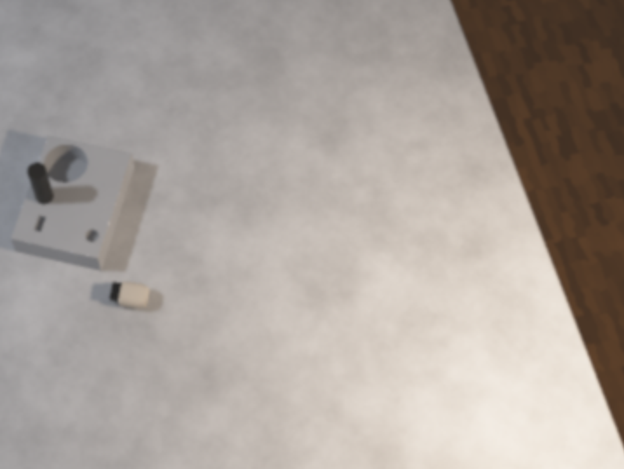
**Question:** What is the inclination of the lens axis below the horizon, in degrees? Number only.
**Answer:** 62

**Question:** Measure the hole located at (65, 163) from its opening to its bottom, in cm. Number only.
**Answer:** 2.6

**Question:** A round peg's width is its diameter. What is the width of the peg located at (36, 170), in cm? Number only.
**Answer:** 1.9

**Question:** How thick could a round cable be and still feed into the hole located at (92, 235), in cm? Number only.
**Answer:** 1.4

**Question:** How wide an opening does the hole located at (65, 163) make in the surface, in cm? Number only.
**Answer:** 4.5

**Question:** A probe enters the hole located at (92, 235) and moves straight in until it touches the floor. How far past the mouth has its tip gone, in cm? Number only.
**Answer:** 0.9

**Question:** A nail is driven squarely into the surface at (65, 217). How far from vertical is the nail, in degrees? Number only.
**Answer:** 0

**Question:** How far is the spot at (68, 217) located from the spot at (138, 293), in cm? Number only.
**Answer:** 10.6

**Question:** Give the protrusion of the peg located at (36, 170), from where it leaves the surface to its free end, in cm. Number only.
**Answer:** 5.0

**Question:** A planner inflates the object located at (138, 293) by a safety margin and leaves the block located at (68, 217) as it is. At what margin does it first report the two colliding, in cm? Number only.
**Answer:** 2.3

